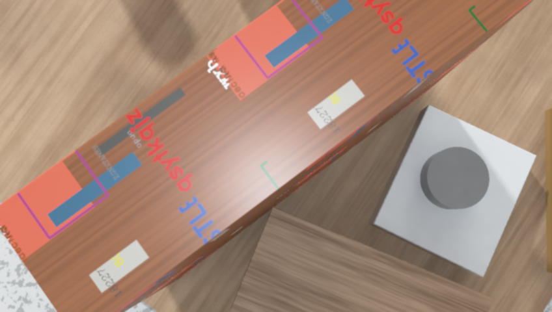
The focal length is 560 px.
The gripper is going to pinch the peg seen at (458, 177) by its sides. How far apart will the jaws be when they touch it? around 0.034 m
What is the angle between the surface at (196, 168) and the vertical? around 90°
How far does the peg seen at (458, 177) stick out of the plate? around 0.015 m
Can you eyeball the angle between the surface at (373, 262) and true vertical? around 90°
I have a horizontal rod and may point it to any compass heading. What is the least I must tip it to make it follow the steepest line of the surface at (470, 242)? around 0°
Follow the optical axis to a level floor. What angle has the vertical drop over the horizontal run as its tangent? around 83°
